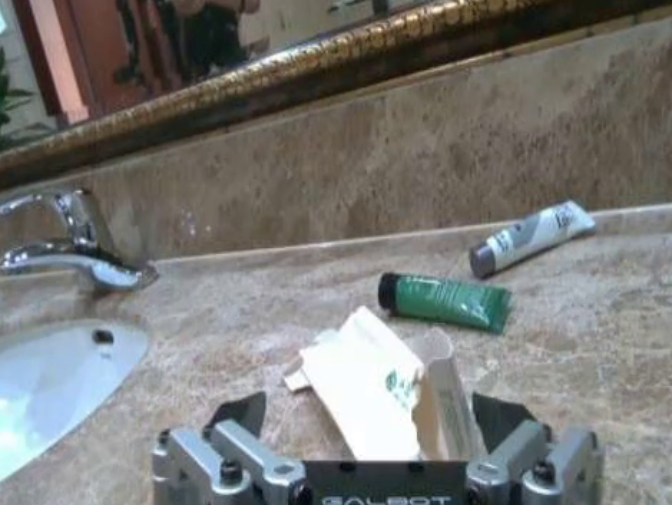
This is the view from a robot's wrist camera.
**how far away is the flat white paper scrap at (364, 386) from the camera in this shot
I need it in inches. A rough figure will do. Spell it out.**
twelve inches

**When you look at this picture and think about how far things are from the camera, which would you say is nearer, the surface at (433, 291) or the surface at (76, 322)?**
the surface at (433, 291)

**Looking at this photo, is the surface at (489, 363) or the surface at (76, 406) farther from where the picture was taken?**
the surface at (76, 406)

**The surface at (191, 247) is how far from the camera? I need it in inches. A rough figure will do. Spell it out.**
twenty-seven inches

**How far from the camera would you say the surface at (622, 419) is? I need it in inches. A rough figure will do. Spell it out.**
nine inches

